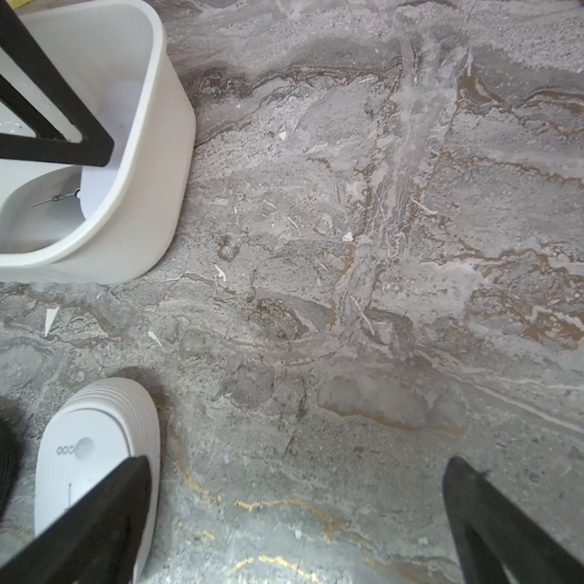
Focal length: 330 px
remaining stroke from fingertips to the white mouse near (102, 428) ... 5.1 cm
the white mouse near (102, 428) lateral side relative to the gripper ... left
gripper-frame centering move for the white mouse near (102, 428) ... left by 9.6 cm, down by 4.2 cm
